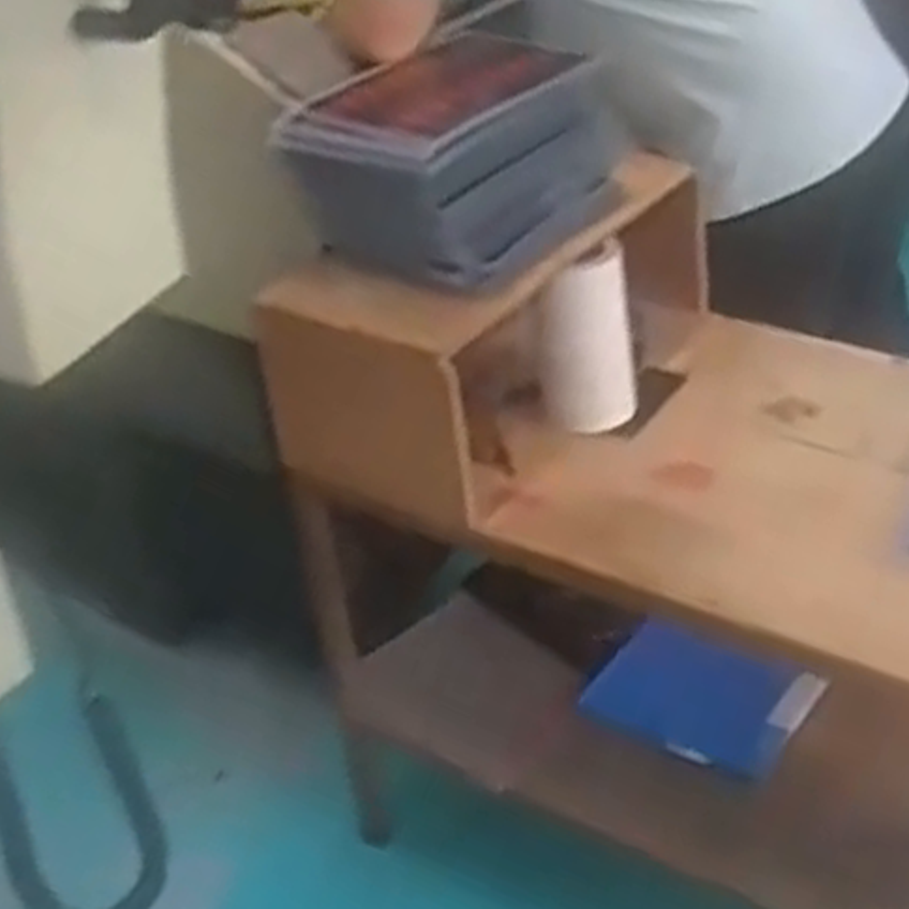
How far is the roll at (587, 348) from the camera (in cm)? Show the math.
Opposite edges: (579, 258), (591, 435)
Physical span ≈ 19.1 cm
Span in the image = √((591 − 579)² + (435 − 258)²) = 177 px
Focal length ≈ 1430 px
Depth = focal length × physical span / span in the image = 1430 × 19.1 / 177 = 154.3 cm
